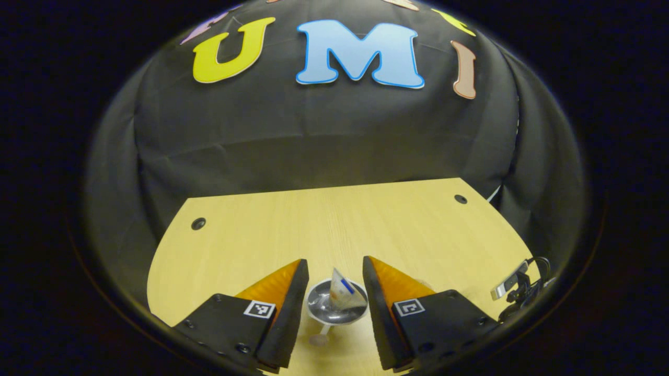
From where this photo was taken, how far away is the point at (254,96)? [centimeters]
Around 36 cm.
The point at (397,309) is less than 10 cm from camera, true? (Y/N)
Y
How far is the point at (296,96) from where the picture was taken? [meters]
0.39 m, roughly.
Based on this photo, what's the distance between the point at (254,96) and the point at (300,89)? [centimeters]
Straight line: 14 cm.
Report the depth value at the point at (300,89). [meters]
0.37 m, roughly.
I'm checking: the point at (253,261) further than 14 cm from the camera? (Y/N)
Y
